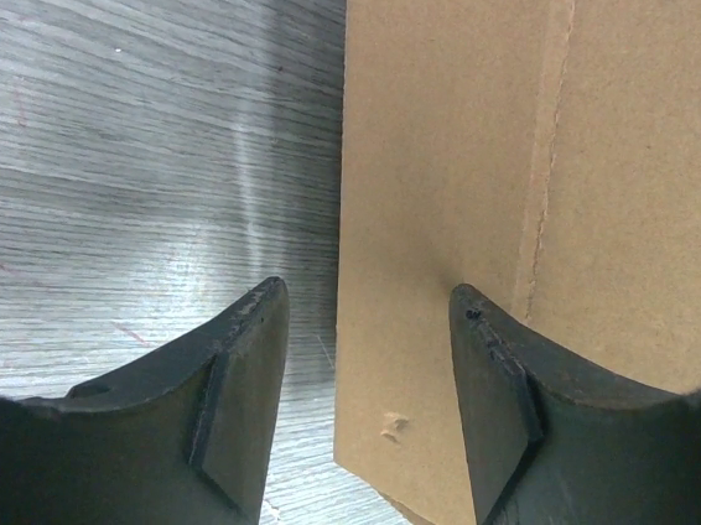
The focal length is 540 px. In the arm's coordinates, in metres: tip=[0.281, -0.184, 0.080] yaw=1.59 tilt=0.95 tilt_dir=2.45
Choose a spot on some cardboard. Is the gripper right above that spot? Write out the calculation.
Cardboard: pixel (623, 103)
Spot straight below the gripper: (250, 252)
Offset right in the picture ≈ 0.027 m
Offset up in the picture ≈ 0.052 m
Picture right, in the arm's axes = (cos(yaw), sin(yaw)) = (cos(1.59), sin(1.59)) = (-0.019, 1.000)
Picture up, in the arm's axes = (-sin(yaw), cos(yaw)) = (-1.000, -0.019)
Move = offset right × picture right + offset up × picture up = 0.027 × (-0.019, 1.000) + 0.052 × (-1.000, -0.019) = (-0.053, 0.026) m
Goal = tip + move = (0.281, -0.184) + (-0.053, 0.026) = (0.228, -0.158) m
Distance to move = √((-0.053)² + 0.026²) = 0.059 m
Lined up (within 0.02 m)? 0.059 ≥ 0.02, so no
